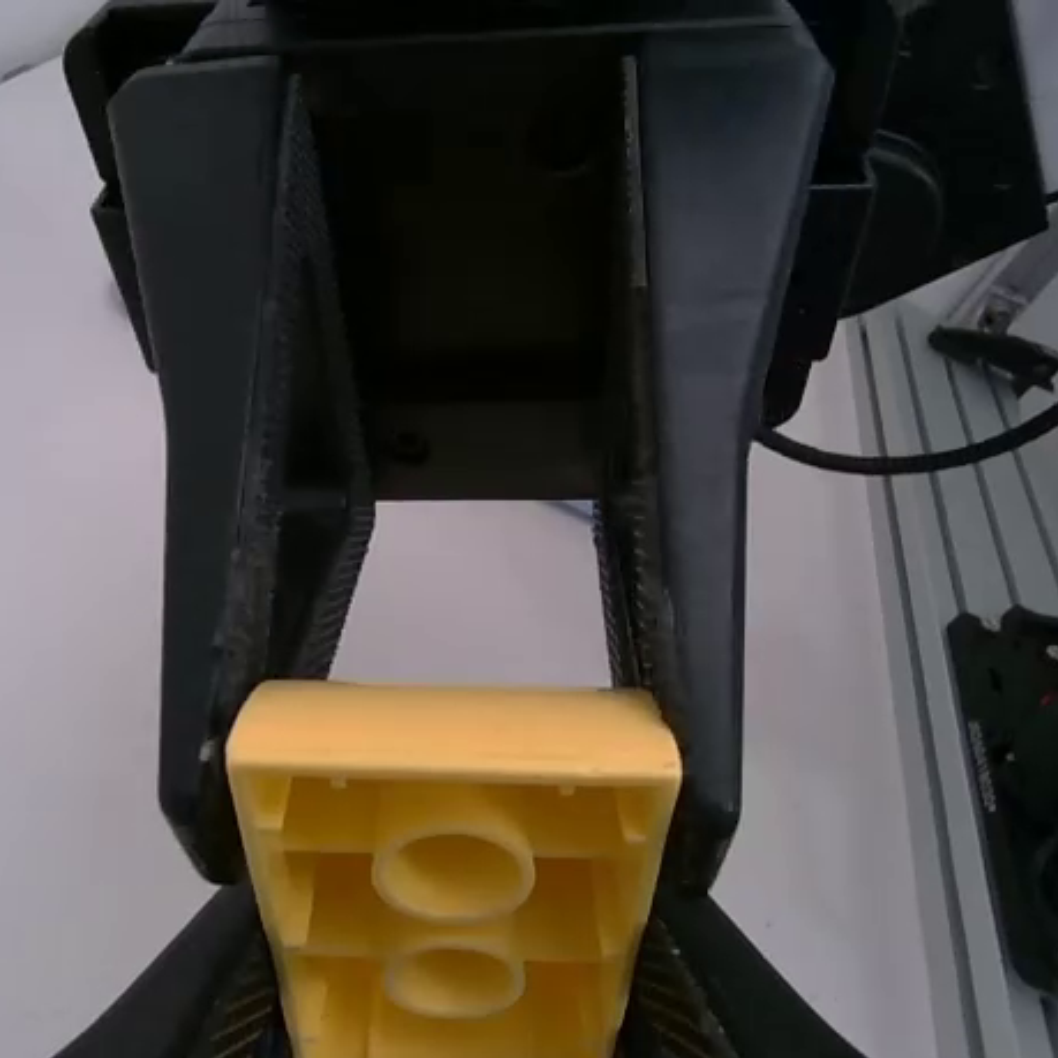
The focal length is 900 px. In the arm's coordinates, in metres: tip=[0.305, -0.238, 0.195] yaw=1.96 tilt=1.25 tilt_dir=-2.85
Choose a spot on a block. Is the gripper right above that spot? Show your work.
Block: pixel (455, 886)
Where the gripper would land: (455, 888)
Error right in the image ~ -0.006 m
Error up in the image ~ -0.008 m
Image right, in the arm's axes = (cos(yaw), sin(yaw)) = (cos(1.96), sin(1.96)) = (-0.379, 0.925)
Image up, in the arm's axes = (-sin(yaw), cos(yaw)) = (-0.925, -0.379)
Move = error right * image right + error up * image up = -0.006 * (-0.379, 0.925) + (-0.008) * (-0.925, -0.379) = (0.010, -0.003) m
Goal = tip + move = (0.305, -0.238) + (0.010, -0.003) = (0.315, -0.241) m
Distance to move = sqrt(0.010**2 + (-0.003)**2) = 0.010 m
Lined up (within 0.02 m)? 0.010 < 0.02, so yes
